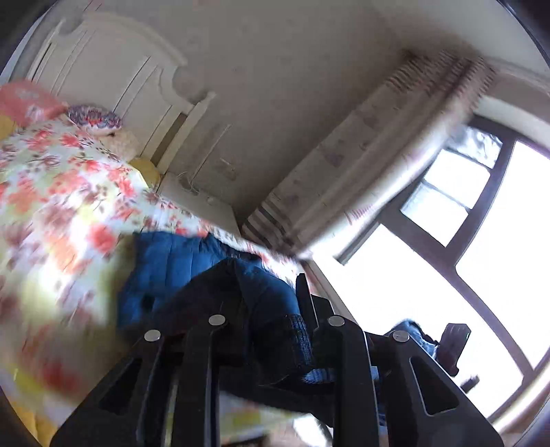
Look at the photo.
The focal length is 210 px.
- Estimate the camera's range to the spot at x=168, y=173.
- 1163 millimeters
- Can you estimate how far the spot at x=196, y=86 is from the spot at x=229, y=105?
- 238 millimeters
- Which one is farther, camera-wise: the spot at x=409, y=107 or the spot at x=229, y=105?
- The spot at x=229, y=105
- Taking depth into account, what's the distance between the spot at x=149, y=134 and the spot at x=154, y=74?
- 372 millimeters
